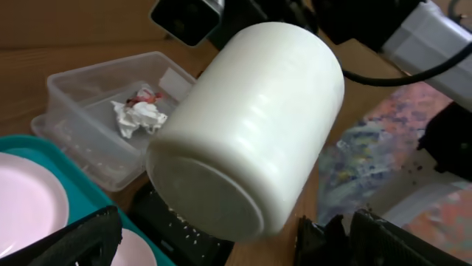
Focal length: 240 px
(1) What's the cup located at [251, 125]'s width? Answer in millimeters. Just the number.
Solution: 60
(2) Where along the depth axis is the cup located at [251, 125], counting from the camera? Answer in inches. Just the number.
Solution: 3.3
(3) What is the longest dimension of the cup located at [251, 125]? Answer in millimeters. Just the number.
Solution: 105
